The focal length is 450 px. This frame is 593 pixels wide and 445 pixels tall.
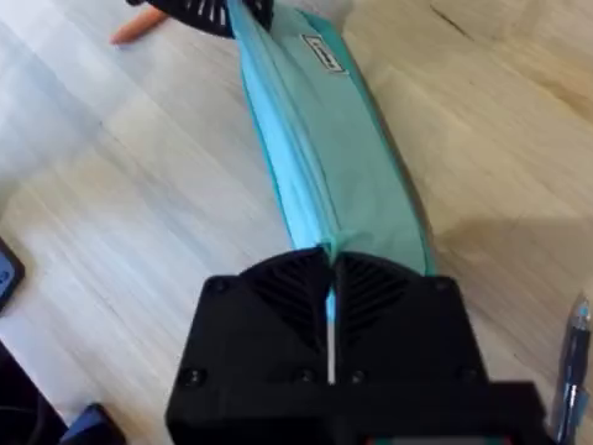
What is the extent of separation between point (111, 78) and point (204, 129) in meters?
0.101

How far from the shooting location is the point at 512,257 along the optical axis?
11.22 inches

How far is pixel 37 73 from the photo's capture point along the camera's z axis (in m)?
0.420

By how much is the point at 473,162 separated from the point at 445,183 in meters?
0.023

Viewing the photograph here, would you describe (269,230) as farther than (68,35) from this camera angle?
No

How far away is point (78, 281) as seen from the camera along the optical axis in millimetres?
406

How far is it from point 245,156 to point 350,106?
0.380 feet

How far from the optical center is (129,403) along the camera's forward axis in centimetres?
39.0

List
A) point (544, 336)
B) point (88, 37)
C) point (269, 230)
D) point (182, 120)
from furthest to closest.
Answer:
point (88, 37) > point (182, 120) > point (269, 230) > point (544, 336)

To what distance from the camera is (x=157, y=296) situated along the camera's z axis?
37.9 centimetres

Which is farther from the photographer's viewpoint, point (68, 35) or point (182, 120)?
point (68, 35)

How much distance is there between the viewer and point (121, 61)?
38.9 cm

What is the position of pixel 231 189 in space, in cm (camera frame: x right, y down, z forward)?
(-5.0, -2.5, 35.4)

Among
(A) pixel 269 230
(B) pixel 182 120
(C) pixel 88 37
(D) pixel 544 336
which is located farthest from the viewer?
(C) pixel 88 37

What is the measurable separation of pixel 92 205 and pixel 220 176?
0.412 ft

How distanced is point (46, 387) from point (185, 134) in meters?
0.261

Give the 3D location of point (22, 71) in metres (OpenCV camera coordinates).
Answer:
(-0.248, -0.138, 0.426)

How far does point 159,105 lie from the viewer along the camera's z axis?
0.376 meters

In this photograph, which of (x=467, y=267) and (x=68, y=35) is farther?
(x=68, y=35)

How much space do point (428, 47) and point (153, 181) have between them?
0.774 ft

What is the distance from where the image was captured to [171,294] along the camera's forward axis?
0.374 metres

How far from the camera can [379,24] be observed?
12.34 inches

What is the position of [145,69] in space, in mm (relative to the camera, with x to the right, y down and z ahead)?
(-124, -126, 381)
